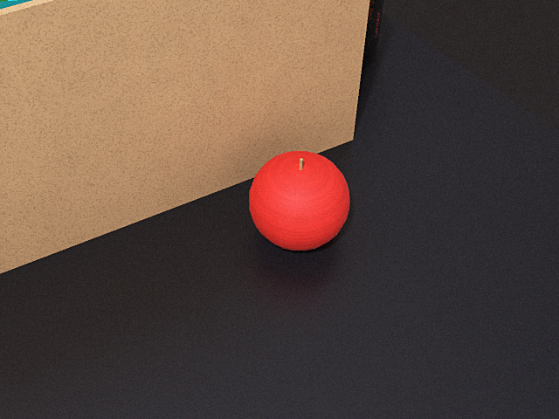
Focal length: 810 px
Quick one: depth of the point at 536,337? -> ~58.6 centimeters.
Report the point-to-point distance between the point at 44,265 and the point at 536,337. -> ~37.3 centimeters.
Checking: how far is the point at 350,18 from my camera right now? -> ~60.5 centimeters.
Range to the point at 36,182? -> ~56.7 centimeters.
